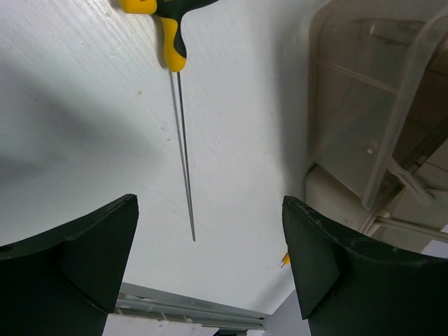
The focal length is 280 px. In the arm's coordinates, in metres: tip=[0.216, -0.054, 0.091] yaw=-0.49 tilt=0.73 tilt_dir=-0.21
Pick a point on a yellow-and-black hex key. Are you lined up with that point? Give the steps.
Yellow-and-black hex key: at (170, 10)
Where the gripper would land if lowered vertically: (138, 139)
Error right in the image ≈ 0.027 m
Error up in the image ≈ 0.080 m
Image right, in the arm's axes = (cos(yaw), sin(yaw)) = (cos(-0.49), sin(-0.49)) = (0.882, -0.471)
Image up, in the arm's axes = (-sin(yaw), cos(yaw)) = (0.471, 0.882)
Move = error right × image right + error up × image up = 0.027 × (0.882, -0.471) + 0.080 × (0.471, 0.882) = (0.061, 0.058) m
New position = tip + move = (0.216, -0.054) + (0.061, 0.058) = (0.277, 0.004) m
Length of the move = √(0.061² + 0.058²) = 0.084 m
Lined up (within 0.02 m)? 0.084 ≥ 0.02, so no
